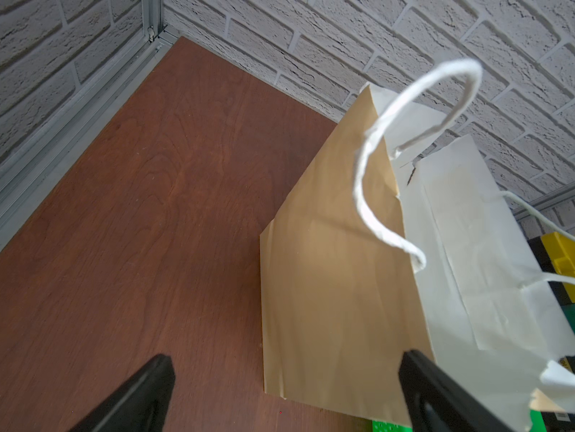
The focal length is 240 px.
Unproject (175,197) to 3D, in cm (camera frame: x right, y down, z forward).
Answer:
(-16.7, -2.5, 36.3)

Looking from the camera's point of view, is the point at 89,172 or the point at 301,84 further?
the point at 301,84

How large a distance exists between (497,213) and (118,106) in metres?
0.52

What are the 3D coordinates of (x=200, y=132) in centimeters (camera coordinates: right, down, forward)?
(-15.4, -13.9, 43.5)

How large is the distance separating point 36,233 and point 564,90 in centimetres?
98.7

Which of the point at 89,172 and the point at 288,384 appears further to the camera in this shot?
the point at 89,172

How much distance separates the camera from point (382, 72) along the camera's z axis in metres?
0.58

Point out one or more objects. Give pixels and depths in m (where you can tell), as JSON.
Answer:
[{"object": "white cord handle", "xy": [362, 171]}, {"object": "brown table", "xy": [137, 224], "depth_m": 0.325}]

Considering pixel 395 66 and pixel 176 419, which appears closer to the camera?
pixel 176 419

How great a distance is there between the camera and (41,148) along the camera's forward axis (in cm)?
33.5

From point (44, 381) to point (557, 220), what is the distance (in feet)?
3.87

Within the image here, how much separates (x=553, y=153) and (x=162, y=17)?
3.383ft

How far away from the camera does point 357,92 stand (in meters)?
0.63

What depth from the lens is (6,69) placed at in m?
0.29

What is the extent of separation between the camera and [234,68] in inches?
21.20

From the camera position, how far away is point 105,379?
0.812 ft

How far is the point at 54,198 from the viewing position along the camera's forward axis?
0.30 m

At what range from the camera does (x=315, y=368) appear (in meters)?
0.20
